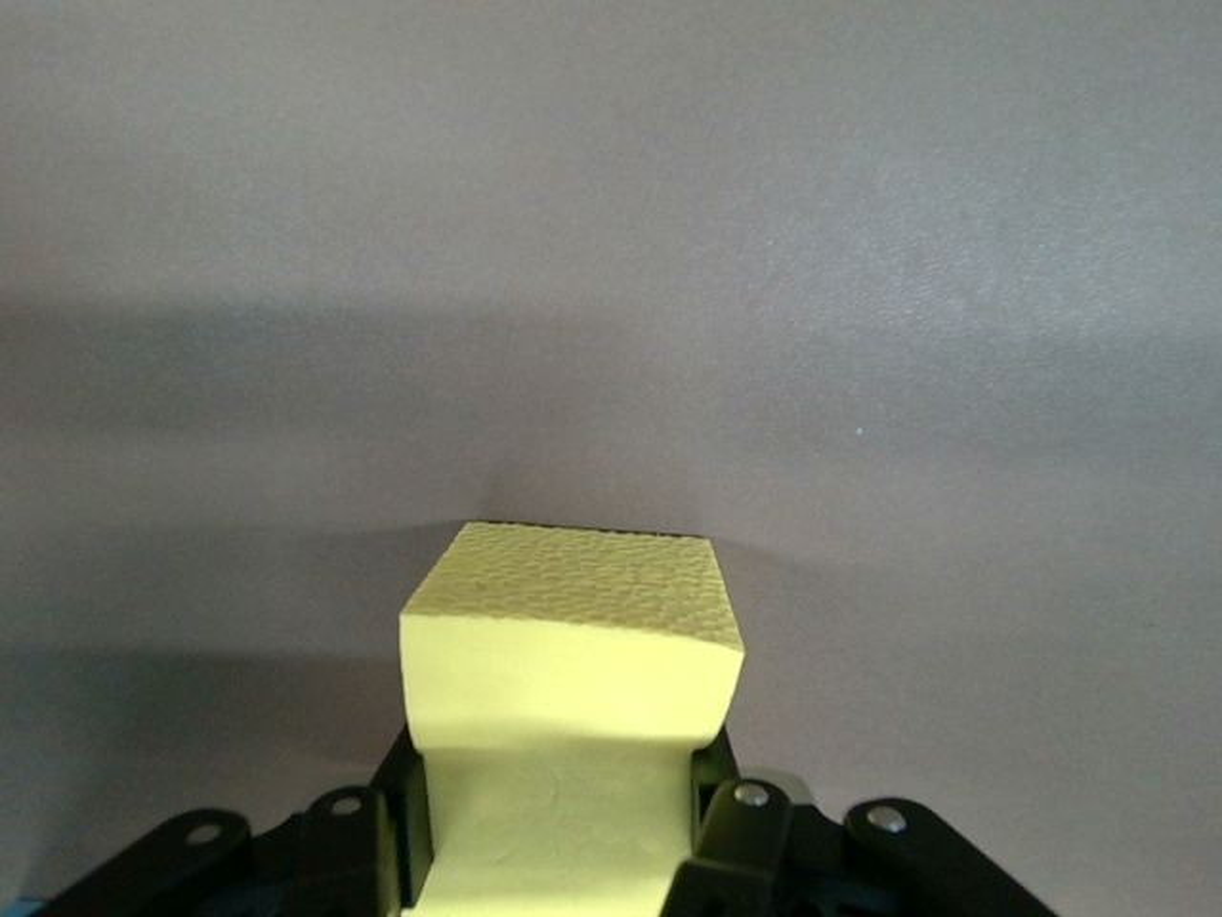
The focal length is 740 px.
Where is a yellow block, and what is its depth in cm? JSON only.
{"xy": [575, 654], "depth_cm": 12.8}
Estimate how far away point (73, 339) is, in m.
0.18
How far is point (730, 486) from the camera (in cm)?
18.5
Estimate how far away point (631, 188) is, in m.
0.17
